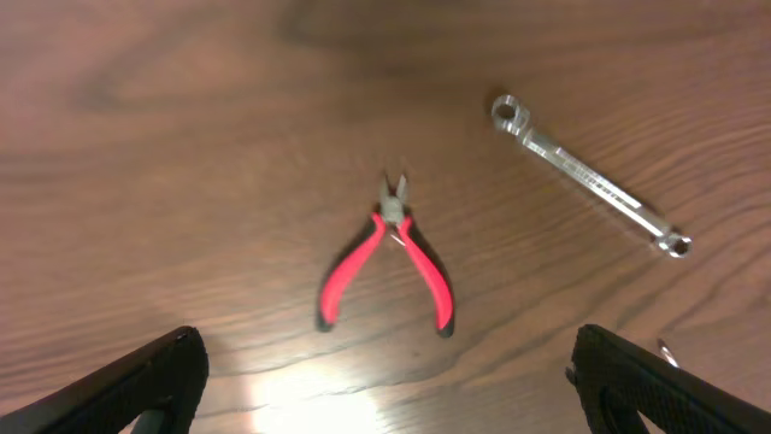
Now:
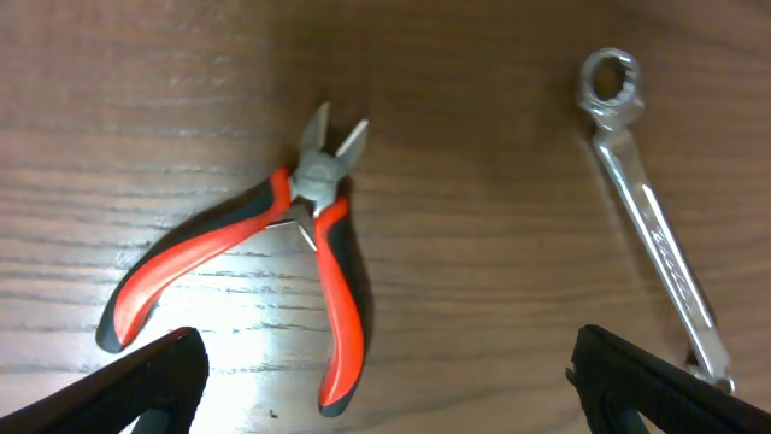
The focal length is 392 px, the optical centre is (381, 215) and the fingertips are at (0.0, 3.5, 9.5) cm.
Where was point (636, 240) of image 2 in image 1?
[572, 180]
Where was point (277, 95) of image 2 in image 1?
[361, 182]
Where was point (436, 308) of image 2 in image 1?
[480, 257]
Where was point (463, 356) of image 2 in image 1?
[508, 282]
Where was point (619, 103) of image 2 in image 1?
[517, 117]
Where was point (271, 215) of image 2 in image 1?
[379, 234]
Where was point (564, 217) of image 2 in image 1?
[524, 183]
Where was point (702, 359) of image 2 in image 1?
[654, 232]
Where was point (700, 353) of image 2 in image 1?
[650, 229]
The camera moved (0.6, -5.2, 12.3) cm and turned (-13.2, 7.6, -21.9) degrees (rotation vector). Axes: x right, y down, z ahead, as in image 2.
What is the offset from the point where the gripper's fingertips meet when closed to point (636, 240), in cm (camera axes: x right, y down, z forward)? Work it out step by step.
Match in image 1: (572, 180)
Lens distortion: small
Without the rotation = (572, 180) rotated by (13.2, -7.6, 21.9) degrees = (532, 156)
Disparity in x = 532 - 636 = -104 px
Pixels from centre = 532 - 381 = 151 px
Depth = (focal length * move right - pixels from centre * move ahead) / disparity = (392 * 0.6 - 151 * 12.3) / (-104) = (235.2 - 1857.3) / (-104) = -1622.1 / (-104) = 15.6 cm
Right of the camera = (x - centre x) * depth / focal length = (636 - 381) * 15.6 / 392 = 10.1 cm
Down from the camera = (y - centre y) * depth / focal length = (240 - 215) * 15.6 / 392 = 1.0 cm
Offset = (right, down, depth) - fingertips = (10.1, 1.0, 15.6) - (0.0, 3.5, 9.5) = (10.1, -2.5, 6.1) cm
Would the fingertips close on that exact spot? no
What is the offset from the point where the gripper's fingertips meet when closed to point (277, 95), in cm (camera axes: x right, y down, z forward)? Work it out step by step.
Match in image 1: (361, 182)
Lens distortion: small
Without the rotation = (361, 182) rotated by (13.2, -7.6, 21.9) degrees = (340, 73)
Disparity in x = 340 - 277 = 63 px
Pixels from centre = 340 - 381 = -41 px
Depth = (focal length * move right - pixels from centre * move ahead) / disparity = (392 * 0.6 - (-41) * 12.3) / 63 = (235.2 - (-504.3)) / 63 = 739.5 / 63 = 11.7 cm
Right of the camera = (x - centre x) * depth / focal length = (277 - 381) * 11.7 / 392 = -3.1 cm
Down from the camera = (y - centre y) * depth / focal length = (95 - 215) * 11.7 / 392 = -3.6 cm
Offset = (right, down, depth) - fingertips = (-3.1, -3.6, 11.7) - (0.0, 3.5, 9.5) = (-3.1, -7.1, 2.2) cm
Would the fingertips close on that exact spot? no
